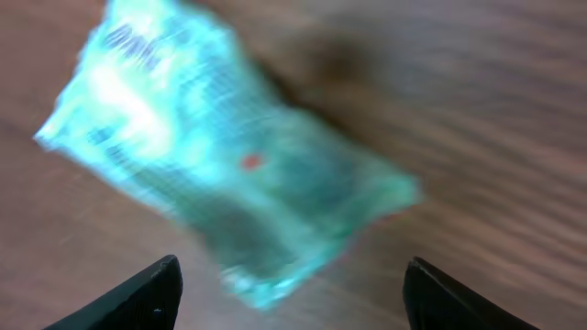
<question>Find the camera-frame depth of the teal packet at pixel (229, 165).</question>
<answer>10.2cm</answer>
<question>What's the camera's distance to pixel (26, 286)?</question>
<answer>16.8cm</answer>
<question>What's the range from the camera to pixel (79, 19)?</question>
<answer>12.3cm</answer>
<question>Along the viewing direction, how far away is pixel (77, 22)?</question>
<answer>12.3cm</answer>
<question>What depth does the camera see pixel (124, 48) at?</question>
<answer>10.0cm</answer>
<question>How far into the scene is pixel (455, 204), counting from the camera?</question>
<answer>11.8cm</answer>
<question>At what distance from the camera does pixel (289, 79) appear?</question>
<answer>11.6cm</answer>
